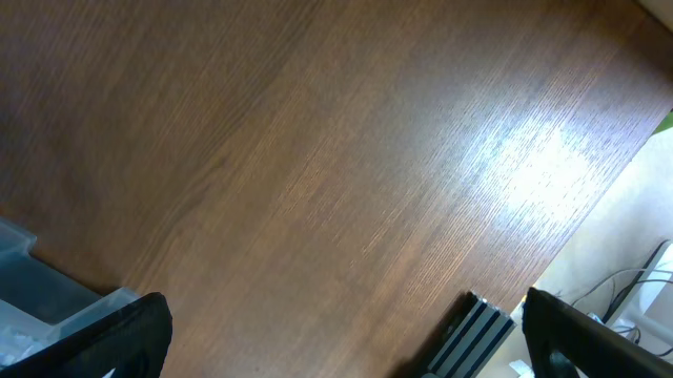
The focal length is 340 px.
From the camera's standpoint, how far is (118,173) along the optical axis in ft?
1.198

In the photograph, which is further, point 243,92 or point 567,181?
point 567,181

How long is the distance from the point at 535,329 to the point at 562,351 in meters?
0.010

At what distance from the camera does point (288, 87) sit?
1.171ft

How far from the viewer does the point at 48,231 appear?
373 mm

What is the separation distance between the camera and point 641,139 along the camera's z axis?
1.260ft

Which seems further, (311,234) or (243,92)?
(311,234)

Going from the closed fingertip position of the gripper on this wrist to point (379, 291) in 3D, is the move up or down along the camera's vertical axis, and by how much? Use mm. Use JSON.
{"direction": "down", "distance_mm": 88}

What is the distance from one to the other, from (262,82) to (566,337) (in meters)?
0.338

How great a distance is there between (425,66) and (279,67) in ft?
0.504

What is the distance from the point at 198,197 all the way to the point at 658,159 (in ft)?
4.749

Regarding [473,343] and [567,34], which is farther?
[473,343]

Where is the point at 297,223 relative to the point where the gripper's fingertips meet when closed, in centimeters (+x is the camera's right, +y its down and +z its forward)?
(-4.1, 0.5, 28.9)

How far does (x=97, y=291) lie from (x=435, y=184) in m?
0.405

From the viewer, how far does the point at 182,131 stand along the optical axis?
0.360m

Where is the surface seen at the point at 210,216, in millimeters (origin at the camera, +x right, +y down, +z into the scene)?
(-136, 32, 378)

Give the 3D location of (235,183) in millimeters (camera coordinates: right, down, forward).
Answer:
(-107, -5, 373)

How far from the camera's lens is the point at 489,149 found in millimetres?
379

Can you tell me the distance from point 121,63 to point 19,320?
0.250 metres

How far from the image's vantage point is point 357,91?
36.1 centimetres

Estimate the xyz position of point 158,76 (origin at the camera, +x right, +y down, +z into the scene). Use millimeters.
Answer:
(-180, -115, 349)

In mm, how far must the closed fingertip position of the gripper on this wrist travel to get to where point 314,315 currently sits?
333

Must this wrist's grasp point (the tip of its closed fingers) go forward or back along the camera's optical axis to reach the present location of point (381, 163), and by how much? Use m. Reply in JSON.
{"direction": "forward", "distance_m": 0.281}

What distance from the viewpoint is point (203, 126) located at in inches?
14.18

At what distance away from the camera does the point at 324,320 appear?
0.407 m
